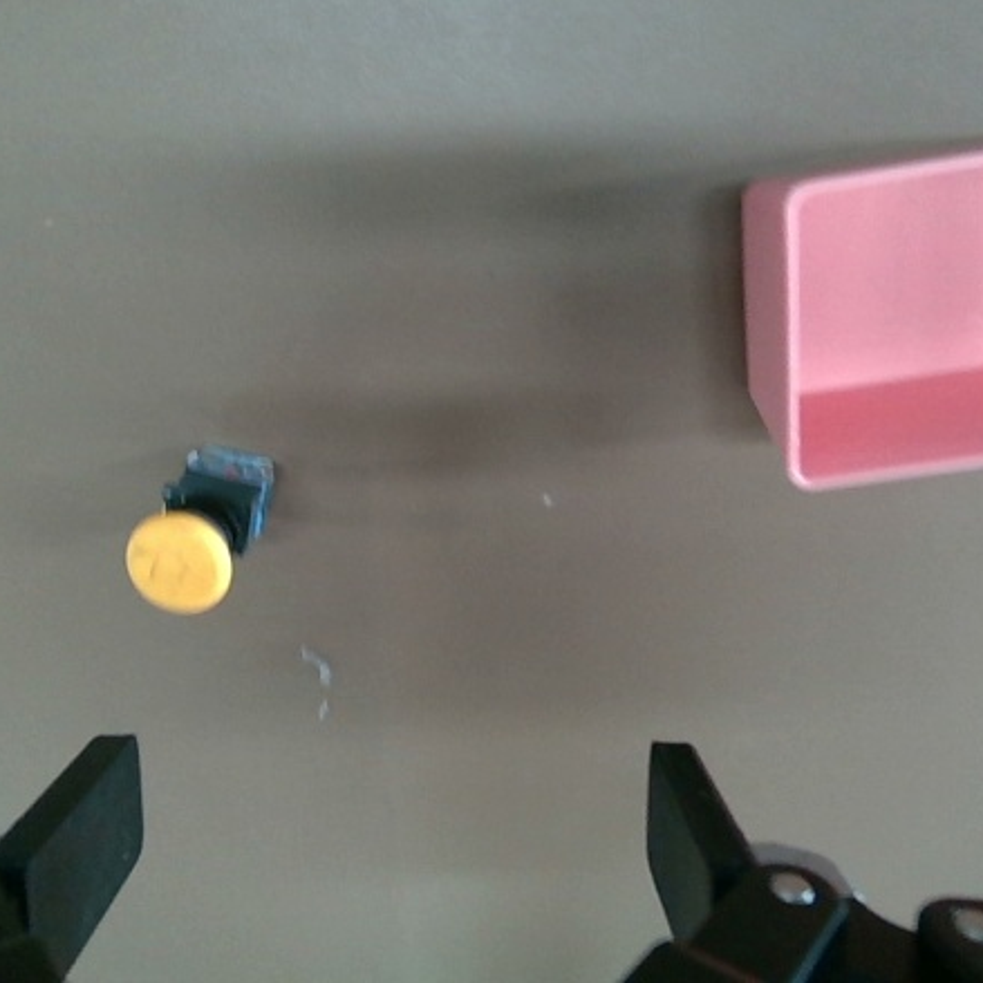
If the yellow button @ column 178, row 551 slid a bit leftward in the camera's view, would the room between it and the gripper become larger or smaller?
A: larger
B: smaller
A
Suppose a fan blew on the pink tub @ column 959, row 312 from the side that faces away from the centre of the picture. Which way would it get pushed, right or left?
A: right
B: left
B
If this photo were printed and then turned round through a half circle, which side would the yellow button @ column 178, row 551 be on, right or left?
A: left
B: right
B
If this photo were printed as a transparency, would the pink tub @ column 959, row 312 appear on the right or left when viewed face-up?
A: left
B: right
B
